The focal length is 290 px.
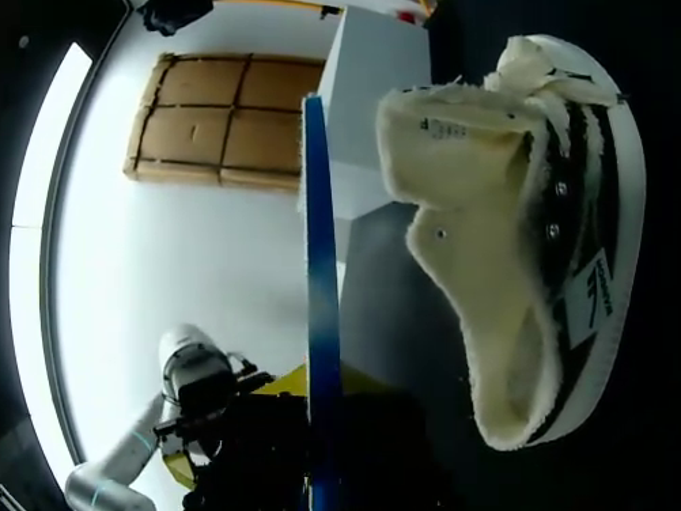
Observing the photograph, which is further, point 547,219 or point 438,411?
point 438,411

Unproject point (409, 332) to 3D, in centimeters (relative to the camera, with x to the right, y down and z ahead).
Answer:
(8.9, 9.7, 34.9)

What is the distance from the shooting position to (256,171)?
1348mm

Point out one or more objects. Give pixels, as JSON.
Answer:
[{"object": "shoe", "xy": [529, 282]}]

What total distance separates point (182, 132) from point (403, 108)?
1.582m

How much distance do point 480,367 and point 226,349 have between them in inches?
61.80

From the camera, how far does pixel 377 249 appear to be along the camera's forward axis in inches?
20.25

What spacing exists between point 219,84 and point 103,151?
0.869m

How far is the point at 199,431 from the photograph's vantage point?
0.677 ft

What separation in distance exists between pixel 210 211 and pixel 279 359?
3.006 ft

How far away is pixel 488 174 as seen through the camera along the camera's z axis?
14.0 cm

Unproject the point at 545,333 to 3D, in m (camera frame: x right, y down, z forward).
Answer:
(0.077, 0.028, 0.084)

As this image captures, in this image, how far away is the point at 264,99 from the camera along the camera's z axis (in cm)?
134.1

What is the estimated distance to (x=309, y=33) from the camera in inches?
57.13

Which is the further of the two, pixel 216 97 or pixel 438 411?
pixel 216 97

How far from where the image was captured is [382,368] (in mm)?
409

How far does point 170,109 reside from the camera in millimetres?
1257

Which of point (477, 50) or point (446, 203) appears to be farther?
point (477, 50)
